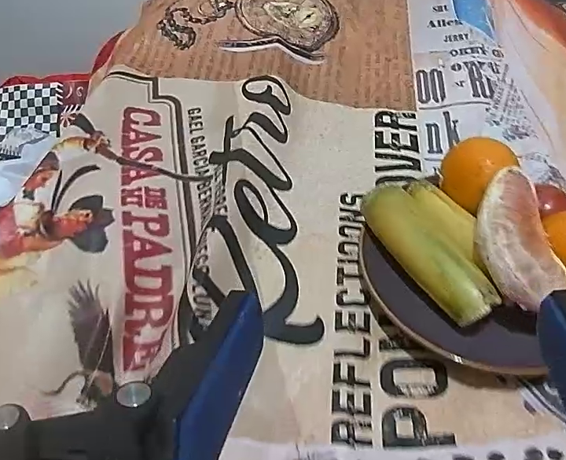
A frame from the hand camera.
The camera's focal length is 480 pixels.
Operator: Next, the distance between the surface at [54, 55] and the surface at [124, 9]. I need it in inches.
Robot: About 11 inches, straight-line.
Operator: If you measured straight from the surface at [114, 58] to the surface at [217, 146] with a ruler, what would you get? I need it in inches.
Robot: Roughly 8 inches.
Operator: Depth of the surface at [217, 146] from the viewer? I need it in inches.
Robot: The surface at [217, 146] sits about 16 inches away.
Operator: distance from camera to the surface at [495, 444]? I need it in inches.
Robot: Around 9 inches.
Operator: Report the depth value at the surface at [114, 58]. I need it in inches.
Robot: Estimated at 20 inches.
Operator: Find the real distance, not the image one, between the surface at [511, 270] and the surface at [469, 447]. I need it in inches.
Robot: 4 inches
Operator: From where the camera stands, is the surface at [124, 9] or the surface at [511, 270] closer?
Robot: The surface at [511, 270] is nearer.
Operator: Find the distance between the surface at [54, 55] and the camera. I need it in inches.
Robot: It's 52 inches away.
